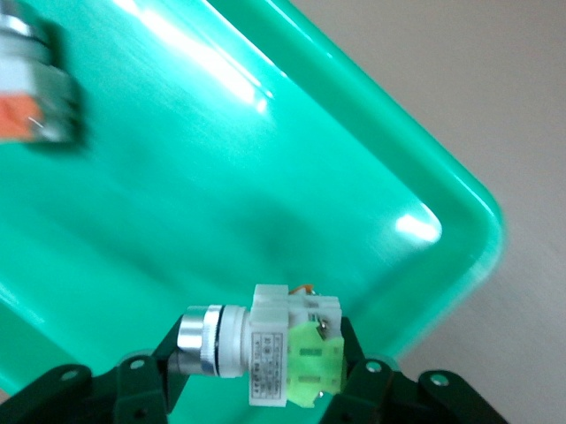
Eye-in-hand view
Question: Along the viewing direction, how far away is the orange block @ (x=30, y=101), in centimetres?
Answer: The distance from the camera to the orange block @ (x=30, y=101) is 15.7 centimetres.

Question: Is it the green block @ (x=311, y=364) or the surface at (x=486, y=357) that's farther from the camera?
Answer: Looking at the green block @ (x=311, y=364) and the surface at (x=486, y=357), the one further back is the surface at (x=486, y=357).

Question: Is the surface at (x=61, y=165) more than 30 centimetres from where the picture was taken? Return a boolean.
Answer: false

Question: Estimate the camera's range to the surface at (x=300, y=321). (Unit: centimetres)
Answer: The surface at (x=300, y=321) lies at roughly 12.1 centimetres from the camera.

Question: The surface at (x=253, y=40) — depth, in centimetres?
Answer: In this image, the depth of the surface at (x=253, y=40) is roughly 17.0 centimetres.

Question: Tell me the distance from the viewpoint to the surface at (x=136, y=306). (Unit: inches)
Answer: The camera sees the surface at (x=136, y=306) at a depth of 8.0 inches.

